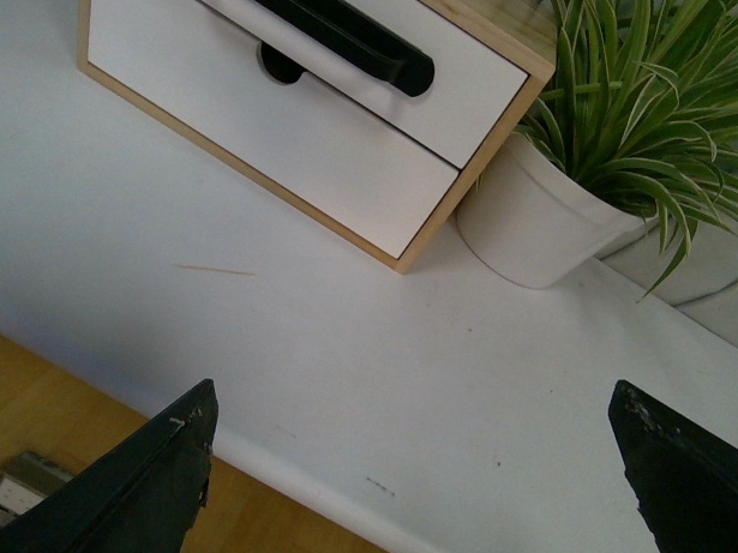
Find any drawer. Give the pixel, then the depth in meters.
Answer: (456, 92), 0.327 m
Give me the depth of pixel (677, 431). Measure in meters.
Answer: 0.082
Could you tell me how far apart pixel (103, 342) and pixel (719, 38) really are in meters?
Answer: 0.482
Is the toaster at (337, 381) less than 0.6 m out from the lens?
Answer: Not in frame
